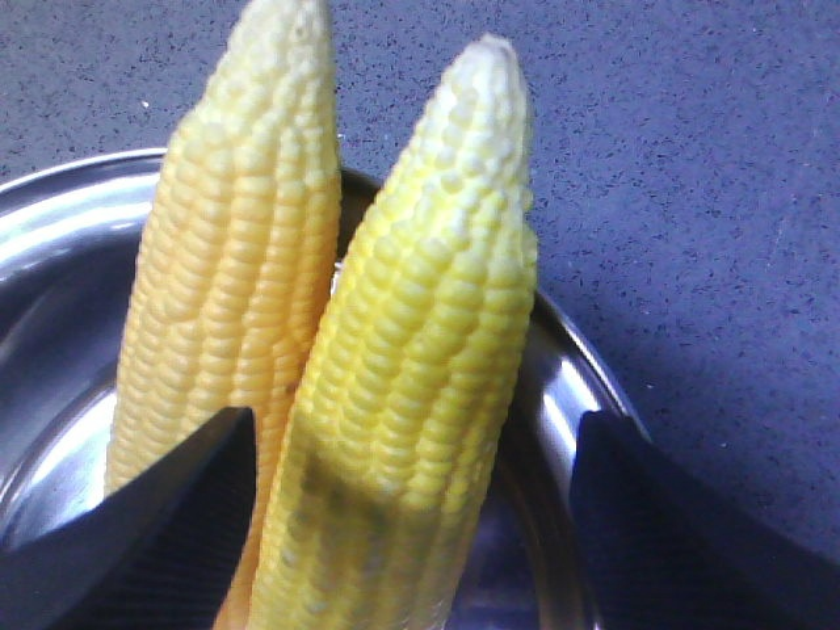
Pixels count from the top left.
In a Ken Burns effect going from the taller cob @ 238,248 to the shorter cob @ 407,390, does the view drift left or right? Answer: right
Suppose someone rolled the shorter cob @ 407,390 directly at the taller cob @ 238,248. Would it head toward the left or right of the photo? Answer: left
